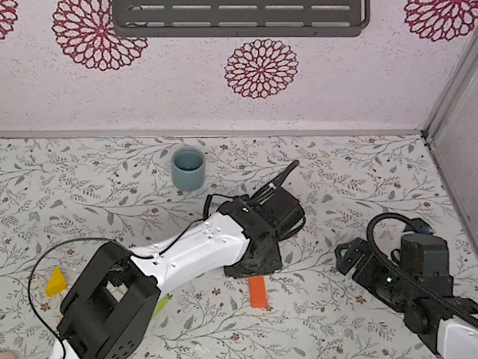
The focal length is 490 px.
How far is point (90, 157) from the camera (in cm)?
119.6
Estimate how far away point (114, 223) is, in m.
1.067
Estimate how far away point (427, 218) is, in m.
1.082
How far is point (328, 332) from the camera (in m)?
0.917
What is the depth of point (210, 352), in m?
0.891
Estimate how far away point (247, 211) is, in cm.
72.0
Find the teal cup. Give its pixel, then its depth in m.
(187, 166), 1.111 m
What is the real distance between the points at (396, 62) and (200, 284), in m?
0.678
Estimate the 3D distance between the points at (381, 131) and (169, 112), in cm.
54.7
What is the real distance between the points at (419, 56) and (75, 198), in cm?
84.5
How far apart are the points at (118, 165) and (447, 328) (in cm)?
77.3
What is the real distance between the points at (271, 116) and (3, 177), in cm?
67.4
